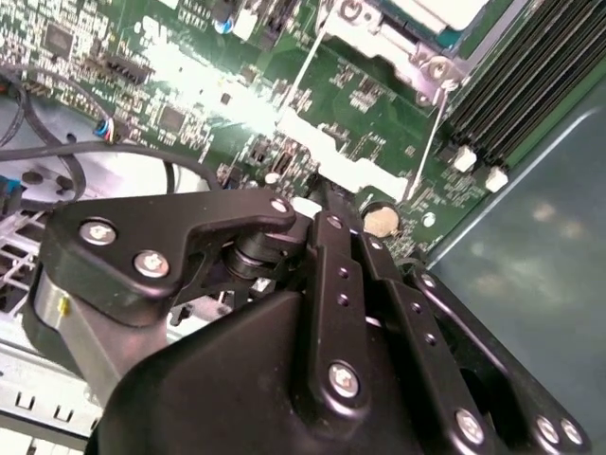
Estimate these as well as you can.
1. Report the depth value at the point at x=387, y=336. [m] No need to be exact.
About 0.09 m
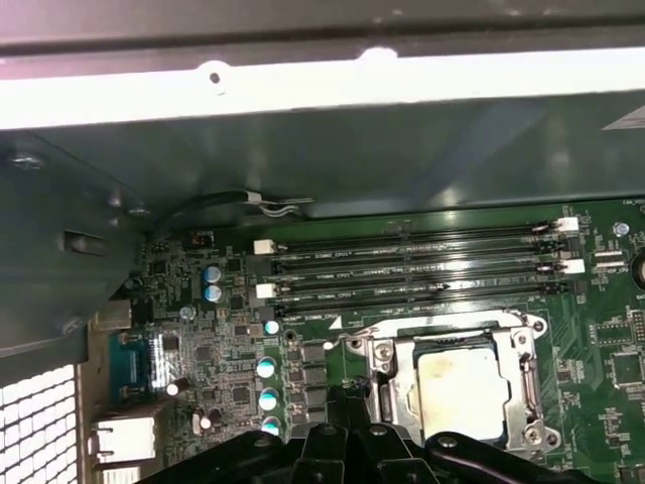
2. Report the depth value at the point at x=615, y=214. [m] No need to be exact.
About 0.21 m
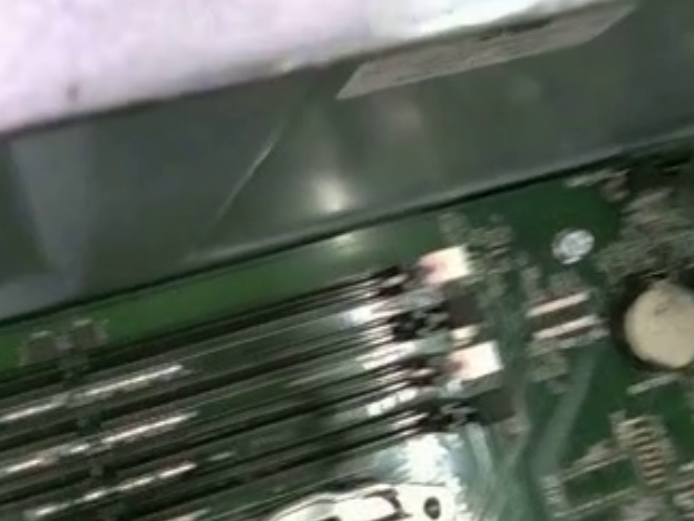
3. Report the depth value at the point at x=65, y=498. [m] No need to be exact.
About 0.17 m
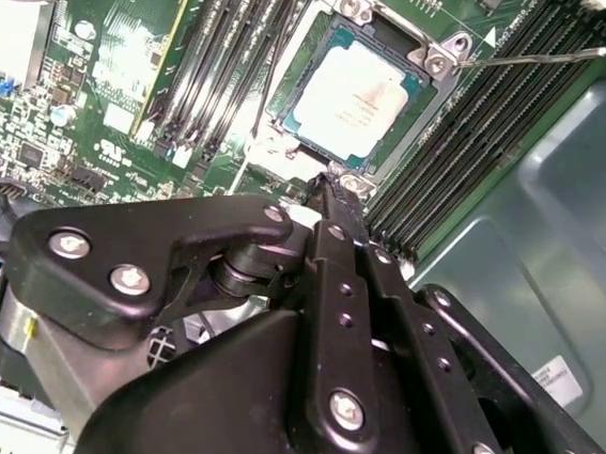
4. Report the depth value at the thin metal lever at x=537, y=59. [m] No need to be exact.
About 0.15 m
